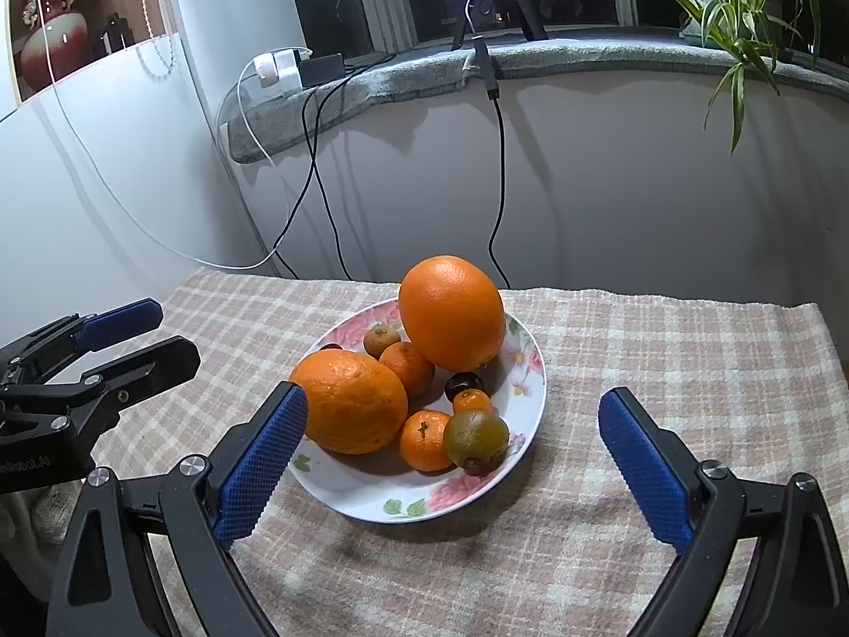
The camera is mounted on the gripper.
Does a 5 in opening suffice to grasp the big orange seen at [452, 313] across its width? True or false?
True

Give the depth of the big orange seen at [452, 313] relative to the camera. Answer in inches.
~8.6 in

camera to the plate seen at [374, 486] distance pls
Answer in inches.
~7.7 in

